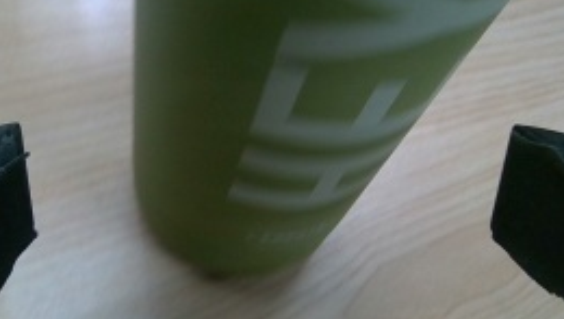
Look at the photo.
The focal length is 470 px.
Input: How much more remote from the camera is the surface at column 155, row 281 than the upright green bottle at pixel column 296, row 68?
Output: approx. 6.7cm
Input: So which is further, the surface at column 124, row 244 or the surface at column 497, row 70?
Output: the surface at column 497, row 70
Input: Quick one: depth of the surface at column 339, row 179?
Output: approx. 11.4cm
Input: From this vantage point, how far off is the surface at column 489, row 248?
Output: approx. 18.8cm
